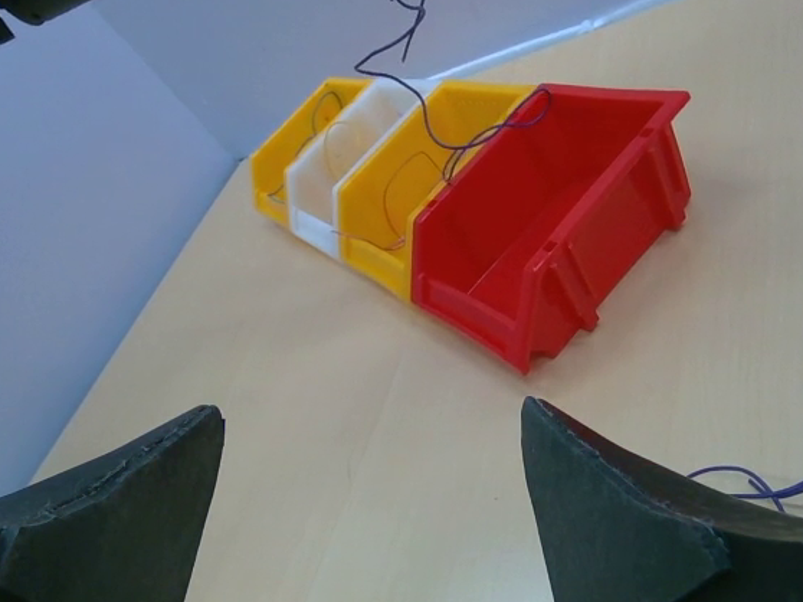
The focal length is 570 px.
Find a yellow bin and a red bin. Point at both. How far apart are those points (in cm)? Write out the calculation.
Yellow bin: pixel (337, 92), depth ≈ 67.6 cm
Red bin: pixel (538, 226), depth ≈ 44.1 cm
Offset in the image plane ≈ 27.4 cm
Depth offset = 67.6 - 44.1 = 23.5 cm
Distance = √(offset in the image plane² + depth offset²) = √(27.4² + 23.5²) = 36.1 cm
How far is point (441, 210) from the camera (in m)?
0.40
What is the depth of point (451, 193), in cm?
39.8
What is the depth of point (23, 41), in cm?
73.8
